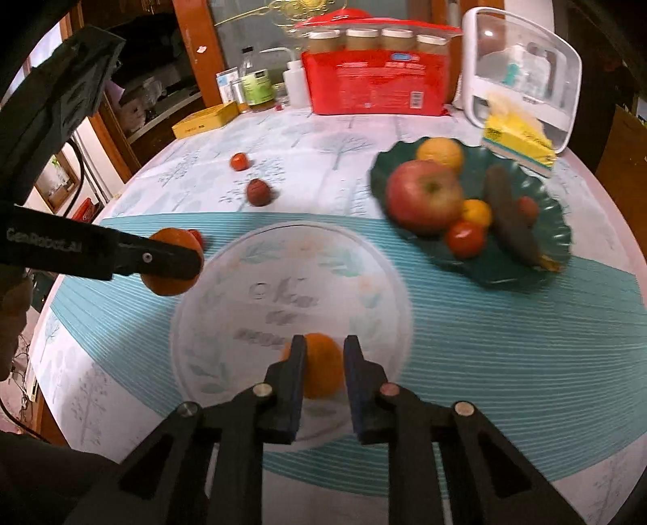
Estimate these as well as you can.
point (461, 335) camera range ... 15.9 cm
depth of point (246, 104) ... 54.7 cm
measured depth of point (152, 413) ... 14.9 cm
depth order point (317, 249) vs point (188, 235) - farther ... point (317, 249)
straight-line distance point (461, 335) to point (188, 235) ... 20.2 cm
